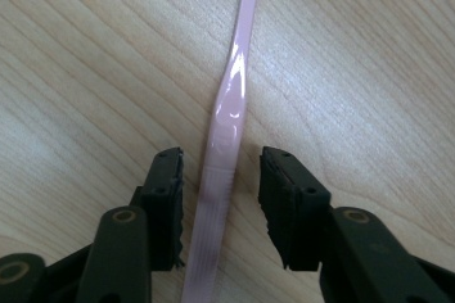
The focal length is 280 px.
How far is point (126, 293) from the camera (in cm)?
4.7
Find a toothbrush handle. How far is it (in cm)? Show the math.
Pixel: (233, 84)
Opposite edges: (206, 151), (236, 157)
Apparent size = √((236 − 206)² + (157 − 151)²) = 31 px
Physical size ≈ 1.3 cm
Distance from the camera = focal length × physical size ÷ apparent size = 280 × 1.3 ÷ 31 = 11.7 cm
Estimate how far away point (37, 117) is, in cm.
11.8
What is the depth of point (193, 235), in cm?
12.1
